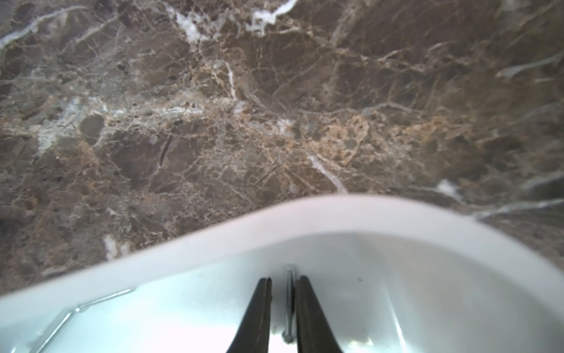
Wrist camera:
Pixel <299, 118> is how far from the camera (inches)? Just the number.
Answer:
4.0
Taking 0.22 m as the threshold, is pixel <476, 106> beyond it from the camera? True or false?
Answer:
false
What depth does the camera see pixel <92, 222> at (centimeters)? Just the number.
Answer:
11.6
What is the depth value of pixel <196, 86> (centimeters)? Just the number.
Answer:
11.0
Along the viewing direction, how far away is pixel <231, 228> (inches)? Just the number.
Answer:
4.1
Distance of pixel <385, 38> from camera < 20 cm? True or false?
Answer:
true
